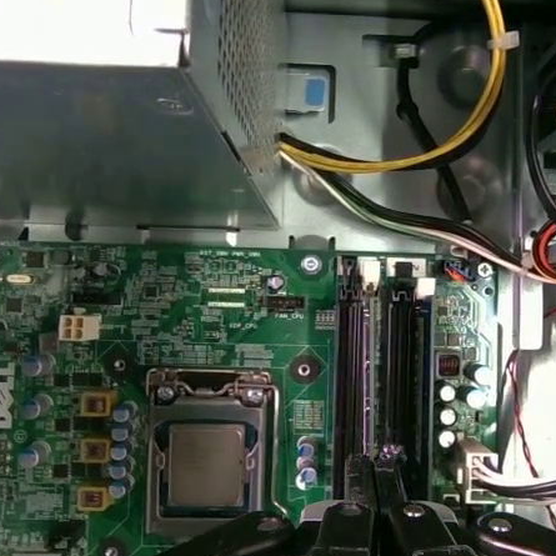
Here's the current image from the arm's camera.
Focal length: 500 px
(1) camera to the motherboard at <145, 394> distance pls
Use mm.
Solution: around 198 mm
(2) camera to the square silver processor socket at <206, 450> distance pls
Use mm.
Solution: around 196 mm
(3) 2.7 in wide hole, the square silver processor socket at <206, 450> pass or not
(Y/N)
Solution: Y
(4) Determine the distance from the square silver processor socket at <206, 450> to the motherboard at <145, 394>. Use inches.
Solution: around 1.3 in
